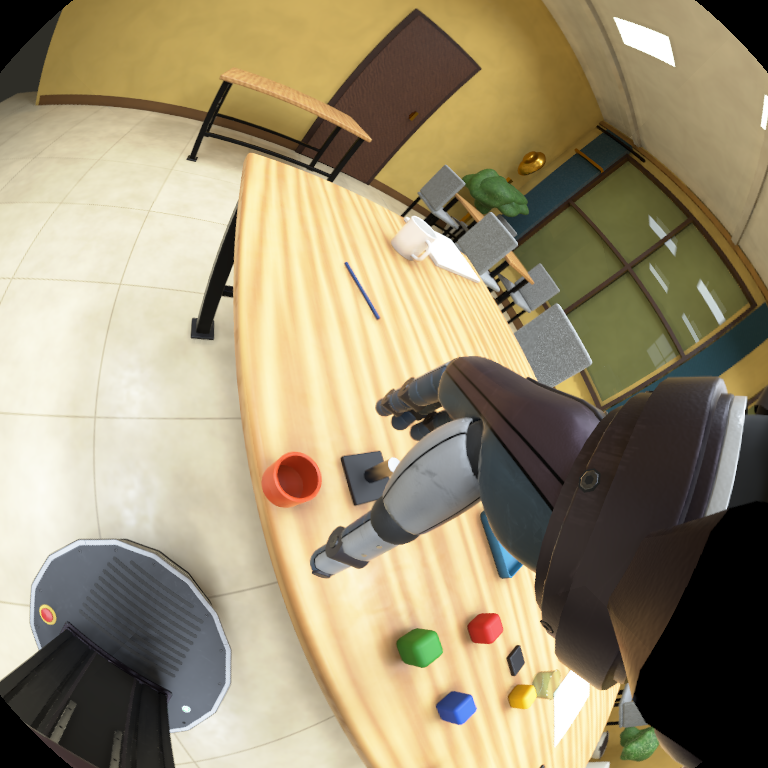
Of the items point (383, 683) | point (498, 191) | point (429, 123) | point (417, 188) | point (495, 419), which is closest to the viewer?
point (495, 419)

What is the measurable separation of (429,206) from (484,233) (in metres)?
0.866

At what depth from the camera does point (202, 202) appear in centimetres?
136.1

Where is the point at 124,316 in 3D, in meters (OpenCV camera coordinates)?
(-1.018, -0.265, 0.835)

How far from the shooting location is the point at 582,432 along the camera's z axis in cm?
5.2

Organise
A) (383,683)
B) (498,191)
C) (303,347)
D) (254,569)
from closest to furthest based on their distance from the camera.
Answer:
(383,683) < (303,347) < (254,569) < (498,191)

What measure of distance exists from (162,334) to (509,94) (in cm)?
447.6

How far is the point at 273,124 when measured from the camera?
2.185 m

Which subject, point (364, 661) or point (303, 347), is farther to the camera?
point (303, 347)

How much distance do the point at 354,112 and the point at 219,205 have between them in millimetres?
2140

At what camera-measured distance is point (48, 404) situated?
0.520 m

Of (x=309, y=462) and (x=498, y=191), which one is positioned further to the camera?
(x=498, y=191)

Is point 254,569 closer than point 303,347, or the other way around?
point 303,347

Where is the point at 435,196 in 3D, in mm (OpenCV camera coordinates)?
(549, -1998, 2711)

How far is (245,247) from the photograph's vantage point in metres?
0.403

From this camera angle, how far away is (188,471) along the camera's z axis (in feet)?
2.611

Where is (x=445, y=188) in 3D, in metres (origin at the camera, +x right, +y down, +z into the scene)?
(0.643, -2.045, 2.609)

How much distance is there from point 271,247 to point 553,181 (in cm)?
483.9

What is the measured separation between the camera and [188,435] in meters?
0.850

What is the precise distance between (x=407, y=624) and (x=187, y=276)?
1478 mm

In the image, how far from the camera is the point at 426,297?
0.706m

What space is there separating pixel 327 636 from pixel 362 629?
42 mm

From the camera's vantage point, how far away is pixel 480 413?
0.258 feet
